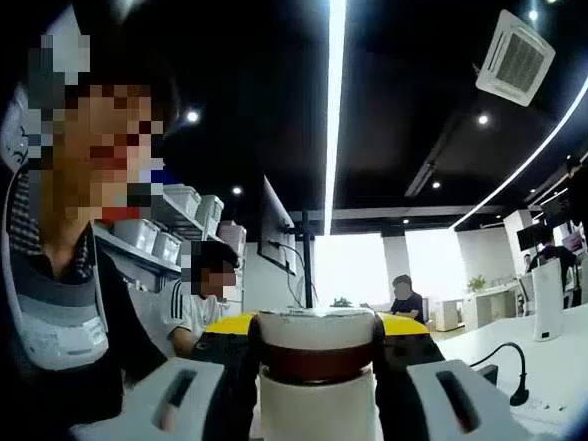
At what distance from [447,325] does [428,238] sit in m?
2.248

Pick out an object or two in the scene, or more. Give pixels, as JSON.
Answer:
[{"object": "white lid", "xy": [317, 330]}, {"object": "brown band", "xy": [317, 363]}]

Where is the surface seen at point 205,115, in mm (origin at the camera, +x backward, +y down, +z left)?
(-2184, -1262, 1098)

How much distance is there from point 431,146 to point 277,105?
2.166m

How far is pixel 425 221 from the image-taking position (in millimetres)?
4470

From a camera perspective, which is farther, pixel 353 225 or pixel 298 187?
pixel 353 225

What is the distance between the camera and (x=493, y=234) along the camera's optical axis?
3.840 meters

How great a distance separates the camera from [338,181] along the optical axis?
11.170 feet

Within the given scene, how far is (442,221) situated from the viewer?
439.3 cm

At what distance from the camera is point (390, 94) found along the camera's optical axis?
1826mm

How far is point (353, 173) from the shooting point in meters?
3.183

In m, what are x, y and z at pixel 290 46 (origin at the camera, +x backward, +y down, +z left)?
(-1.470, -1.609, 0.077)

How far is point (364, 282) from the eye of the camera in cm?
405.1

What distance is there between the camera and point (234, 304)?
3.138 meters

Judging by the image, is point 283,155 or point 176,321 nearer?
point 176,321

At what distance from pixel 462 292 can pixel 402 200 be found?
8.704ft

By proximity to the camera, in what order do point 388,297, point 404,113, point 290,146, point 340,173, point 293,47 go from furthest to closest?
point 388,297 → point 340,173 → point 290,146 → point 404,113 → point 293,47

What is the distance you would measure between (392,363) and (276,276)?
432.0cm
